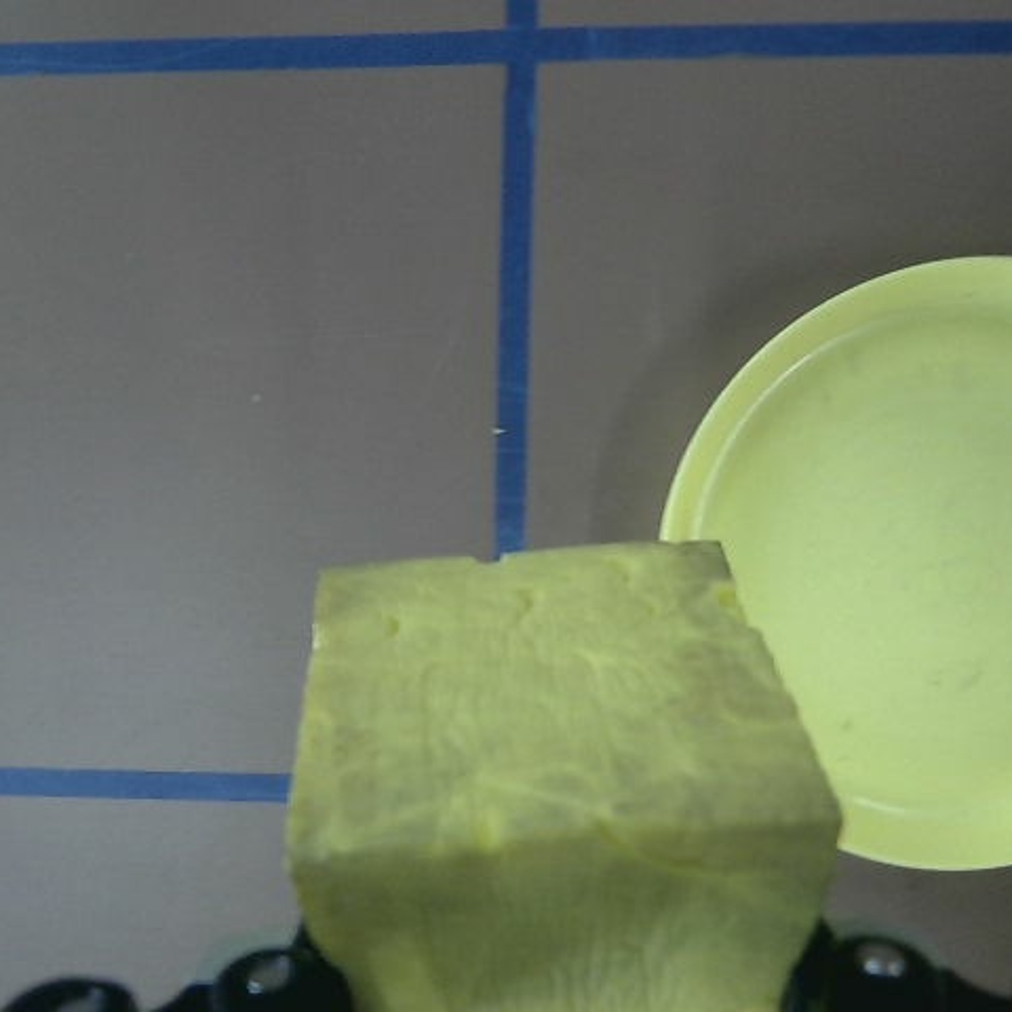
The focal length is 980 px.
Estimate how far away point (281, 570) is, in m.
0.323
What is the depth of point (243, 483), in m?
0.321
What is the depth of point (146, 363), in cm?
31.8
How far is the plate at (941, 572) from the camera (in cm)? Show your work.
Real size ~ 18.2 cm
Opposite edges: (900, 270), (900, 865)
Size in pixels = 865 - 270 = 595 px
Distance = focal length * real size / size in pixels = 980 * 18.2 / 595 = 30.0 cm
